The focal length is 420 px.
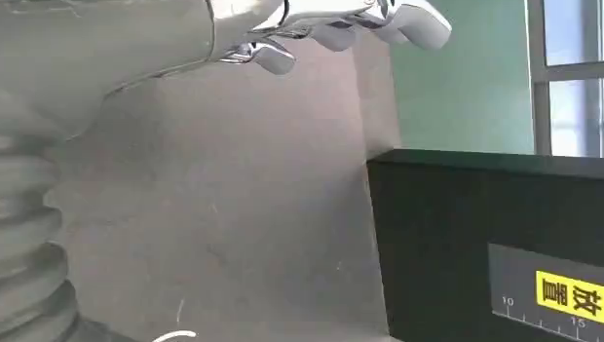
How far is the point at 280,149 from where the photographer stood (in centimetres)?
23.8

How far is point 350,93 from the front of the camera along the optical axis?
276 mm

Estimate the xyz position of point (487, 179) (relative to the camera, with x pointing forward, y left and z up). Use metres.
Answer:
(0.218, -0.101, -0.005)

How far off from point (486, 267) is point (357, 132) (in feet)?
0.387

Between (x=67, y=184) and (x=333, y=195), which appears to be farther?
(x=333, y=195)

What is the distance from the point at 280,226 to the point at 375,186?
3.11 inches

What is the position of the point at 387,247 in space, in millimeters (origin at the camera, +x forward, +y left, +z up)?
(291, -60, -54)

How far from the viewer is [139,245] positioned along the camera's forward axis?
0.190m

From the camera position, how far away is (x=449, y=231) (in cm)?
24.5

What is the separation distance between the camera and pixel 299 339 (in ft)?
0.841

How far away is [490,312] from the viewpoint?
0.237 meters

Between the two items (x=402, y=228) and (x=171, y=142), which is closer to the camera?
(x=171, y=142)

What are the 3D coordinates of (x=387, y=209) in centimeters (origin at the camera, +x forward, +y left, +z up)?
(28.2, -5.8, -2.6)

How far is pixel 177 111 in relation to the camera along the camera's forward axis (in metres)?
0.197

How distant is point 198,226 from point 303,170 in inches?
2.82

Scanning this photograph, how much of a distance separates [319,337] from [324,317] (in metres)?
0.013

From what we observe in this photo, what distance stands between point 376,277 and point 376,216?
45 millimetres

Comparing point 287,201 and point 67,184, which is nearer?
point 67,184

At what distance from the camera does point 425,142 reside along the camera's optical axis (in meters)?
0.355

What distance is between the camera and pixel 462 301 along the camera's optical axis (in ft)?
0.823

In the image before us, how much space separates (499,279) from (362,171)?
0.359 feet
